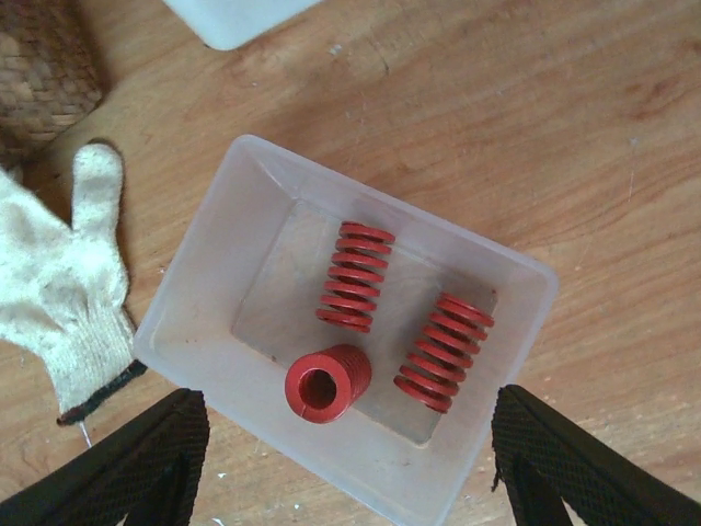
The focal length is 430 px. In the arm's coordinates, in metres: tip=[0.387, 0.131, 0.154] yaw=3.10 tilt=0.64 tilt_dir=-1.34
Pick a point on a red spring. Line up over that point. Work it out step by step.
Red spring: at (436, 373)
Spot straight below the gripper: (403, 358)
Gap right in the picture ≈ 0.017 m
Gap up in the picture ≈ -0.004 m
Picture right, in the arm's axes = (cos(yaw), sin(yaw)) = (cos(3.10), sin(3.10)) = (-0.999, 0.042)
Picture up, in the arm's axes = (-sin(yaw), cos(yaw)) = (-0.042, -0.999)
Move = gap right × picture right + gap up × picture up = 0.017 × (-0.999, 0.042) + (-0.004) × (-0.042, -0.999) = (-0.017, 0.005) m
New position = tip + move = (0.387, 0.131) + (-0.017, 0.005) = (0.370, 0.136) m
Length of the move = √((-0.017)² + 0.005²) = 0.018 m
Already lined up (within 0.02 m)? 0.018 < 0.02, so yes
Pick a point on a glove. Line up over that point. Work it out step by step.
Glove: at (64, 282)
Spot straight below the gripper: (403, 358)
Gap right in the picture ≈ -0.214 m
Gap up in the picture ≈ 0.044 m
Picture right, in the arm's axes = (cos(yaw), sin(yaw)) = (cos(3.10), sin(3.10)) = (-0.999, 0.042)
Picture up, in the arm's axes = (-sin(yaw), cos(yaw)) = (-0.042, -0.999)
Move = gap right × picture right + gap up × picture up = -0.214 × (-0.999, 0.042) + 0.044 × (-0.042, -0.999) = (0.212, -0.053) m
New position = tip + move = (0.387, 0.131) + (0.212, -0.053) = (0.599, 0.078) m
Length of the move = √(0.212² + (-0.053)²) = 0.219 m
Already lined up (within 0.02 m)? 0.219 ≥ 0.02, so no
